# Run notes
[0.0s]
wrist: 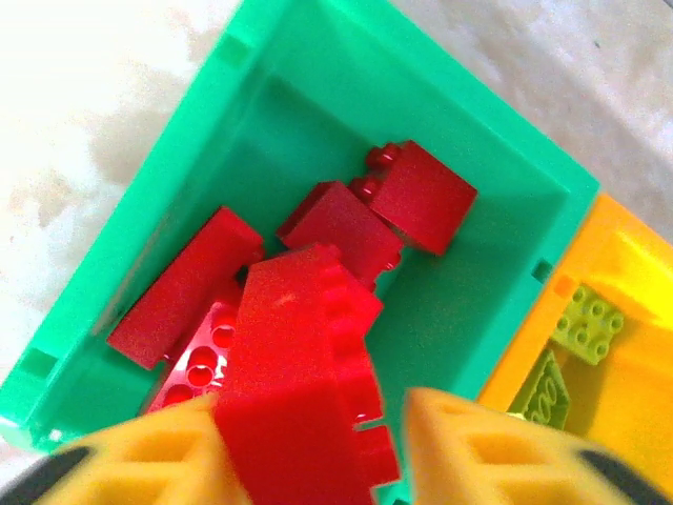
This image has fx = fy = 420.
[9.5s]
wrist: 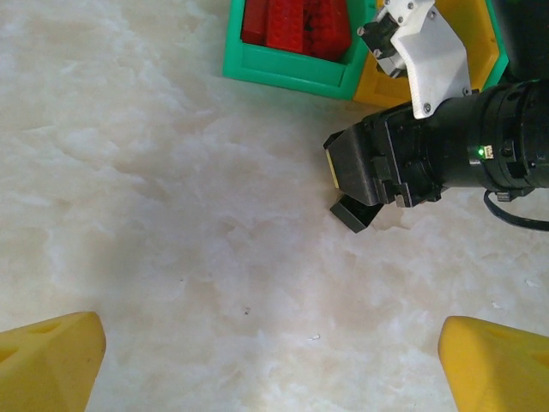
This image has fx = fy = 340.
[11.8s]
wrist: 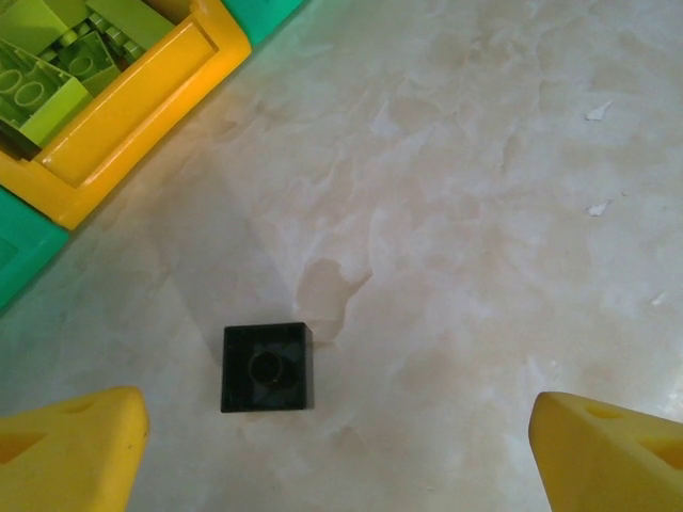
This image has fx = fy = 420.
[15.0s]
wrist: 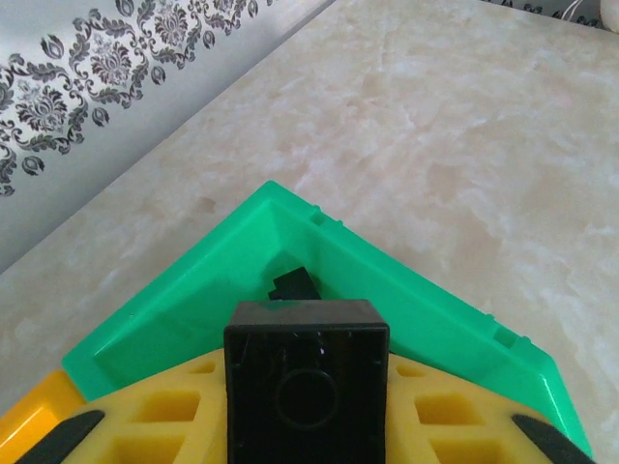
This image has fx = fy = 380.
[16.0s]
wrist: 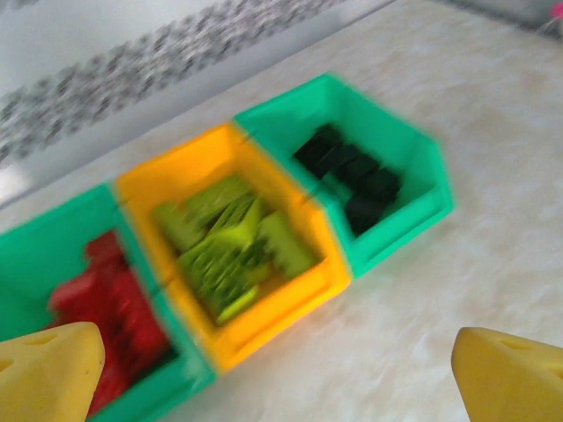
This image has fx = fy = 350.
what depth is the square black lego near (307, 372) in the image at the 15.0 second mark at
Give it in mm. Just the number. 69
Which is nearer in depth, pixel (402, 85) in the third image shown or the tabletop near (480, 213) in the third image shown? tabletop near (480, 213) in the third image shown
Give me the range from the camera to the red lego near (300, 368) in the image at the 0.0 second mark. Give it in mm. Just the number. 66
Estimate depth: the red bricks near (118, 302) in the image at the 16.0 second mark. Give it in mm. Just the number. 260
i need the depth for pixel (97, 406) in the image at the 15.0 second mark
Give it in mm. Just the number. 66
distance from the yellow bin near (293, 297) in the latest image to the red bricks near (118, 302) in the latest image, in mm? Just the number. 131
